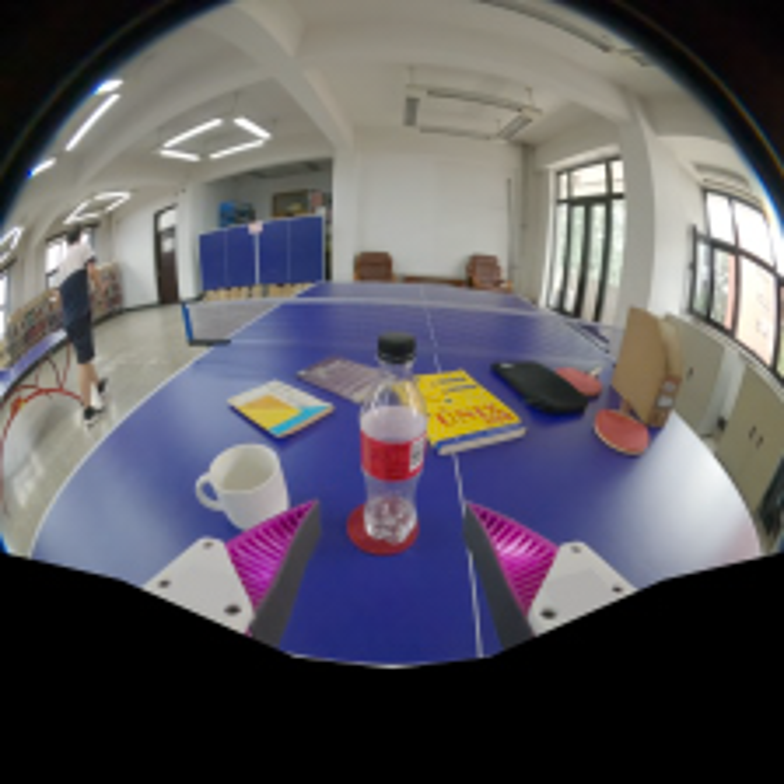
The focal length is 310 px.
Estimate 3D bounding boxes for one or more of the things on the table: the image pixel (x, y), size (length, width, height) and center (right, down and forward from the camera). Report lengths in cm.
- white mug: [250, 484], [11.1, 9.0, 8.9], [-18.2, 13.1, 33.1] cm

